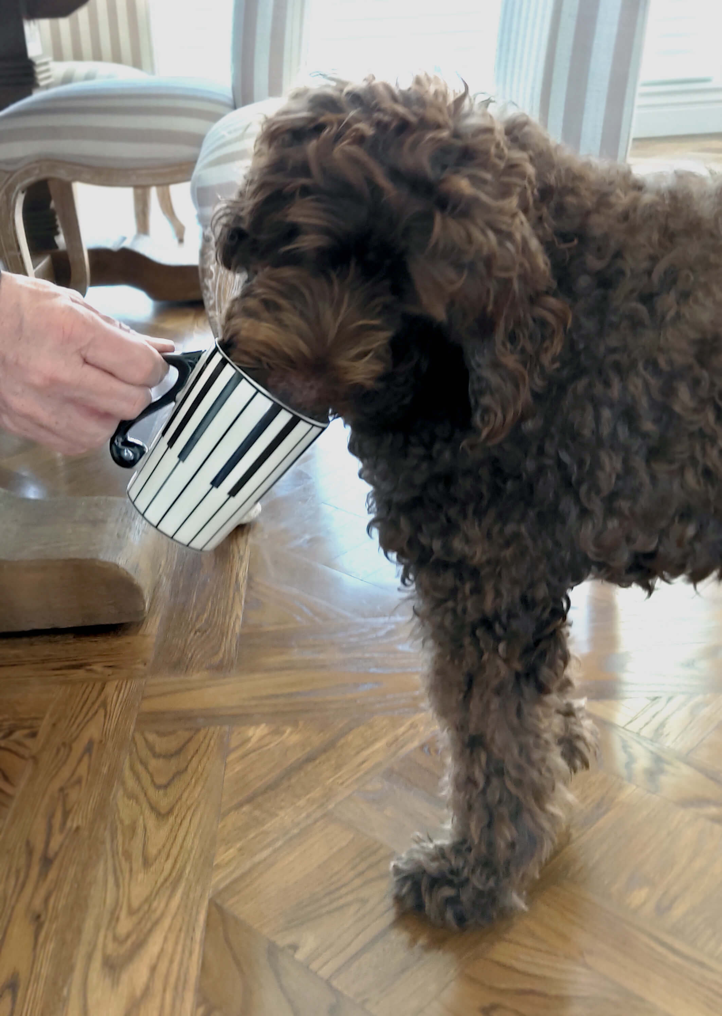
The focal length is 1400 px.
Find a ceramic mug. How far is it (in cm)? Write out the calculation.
Position in the image: (210, 449)
Opposite edges: (151, 524), (259, 384)
Apparent span = √((259 − 151)² + (524 − 384)²) = 177 px
Actual span ≈ 11.0 cm
Depth = focal length × actual span / apparent span = 1400 × 11.0 / 177 = 87.0 cm
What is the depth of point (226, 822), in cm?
101.5
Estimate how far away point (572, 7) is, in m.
1.22
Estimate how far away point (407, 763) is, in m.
1.07
